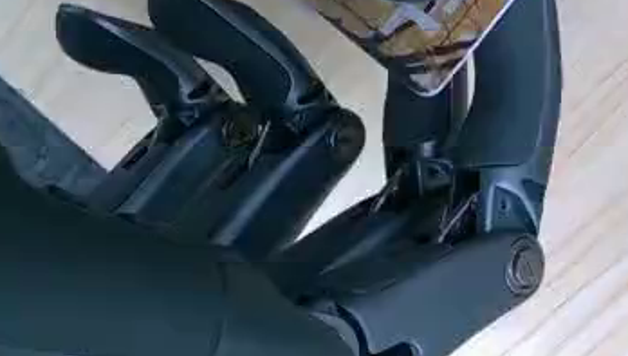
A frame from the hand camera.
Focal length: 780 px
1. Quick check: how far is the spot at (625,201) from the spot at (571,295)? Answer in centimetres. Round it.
about 3 centimeters
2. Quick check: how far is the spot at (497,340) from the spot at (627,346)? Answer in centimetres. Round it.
about 4 centimeters
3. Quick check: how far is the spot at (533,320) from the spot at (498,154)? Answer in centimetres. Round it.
about 10 centimeters
